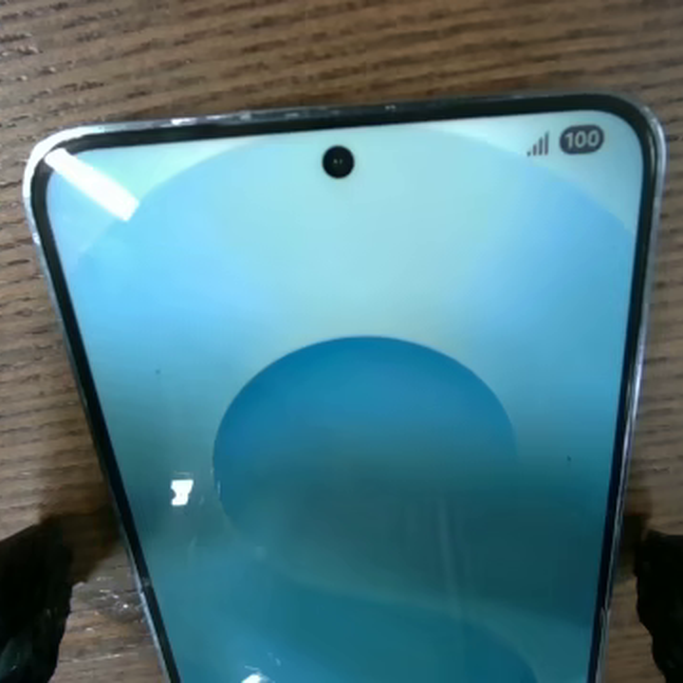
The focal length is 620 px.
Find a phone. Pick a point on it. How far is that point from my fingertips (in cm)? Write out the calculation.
Where the fingertips would meet: at (361, 561), depth: about 9.5 cm
Phone: at (348, 277), depth: about 7.7 cm
Ahead = object depth - fingertip depth = 7.7 - 9.5 = -1.8 cm
Right of the fingertips: about -0.1 cm
Down from the fingertips: about -4.2 cm
Total distance = sqrt(ahead^2 + right^2 + down^2) = sqrt((-1.8)^2 + (-0.1)^2 + (-4.2)^2) = 4.6 cm
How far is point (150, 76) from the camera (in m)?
0.073
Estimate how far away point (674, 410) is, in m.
0.094
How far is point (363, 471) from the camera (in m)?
0.089
